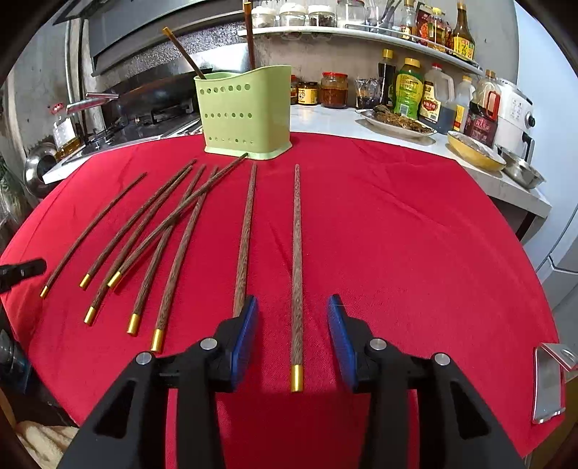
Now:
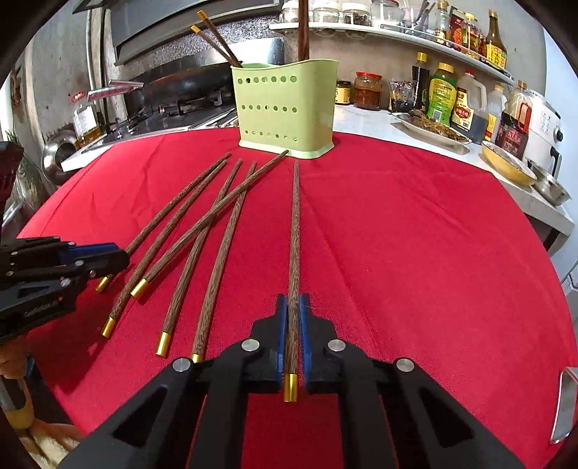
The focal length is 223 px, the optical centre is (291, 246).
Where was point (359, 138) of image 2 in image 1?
[319, 136]
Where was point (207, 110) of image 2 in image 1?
[179, 118]
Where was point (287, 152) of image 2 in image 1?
[246, 155]
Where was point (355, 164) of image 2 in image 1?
[310, 161]
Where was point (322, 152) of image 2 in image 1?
[279, 152]
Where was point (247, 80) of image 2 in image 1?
[208, 90]
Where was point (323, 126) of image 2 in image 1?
[278, 129]
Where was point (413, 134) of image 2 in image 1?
[377, 129]
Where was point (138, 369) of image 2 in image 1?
[113, 348]
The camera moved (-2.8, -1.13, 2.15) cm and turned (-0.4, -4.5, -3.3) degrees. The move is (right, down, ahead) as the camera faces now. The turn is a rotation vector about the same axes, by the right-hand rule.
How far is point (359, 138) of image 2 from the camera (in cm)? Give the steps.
Match in image 1: (319, 136)
Lens distortion: too large to triangulate
Depth ≈ 34.5 cm
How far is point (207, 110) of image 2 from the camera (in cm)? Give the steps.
Match in image 1: (179, 118)
Lens distortion: too large to triangulate
Depth ≈ 55.7 cm
